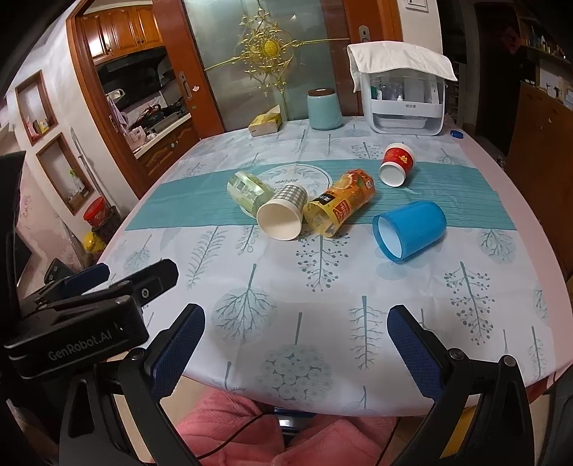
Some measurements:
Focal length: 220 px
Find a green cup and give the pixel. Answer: (x=247, y=192)
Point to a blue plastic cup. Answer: (x=410, y=229)
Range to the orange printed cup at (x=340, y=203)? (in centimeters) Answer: 33.5 centimetres
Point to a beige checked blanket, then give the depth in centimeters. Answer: no beige checked blanket in this image
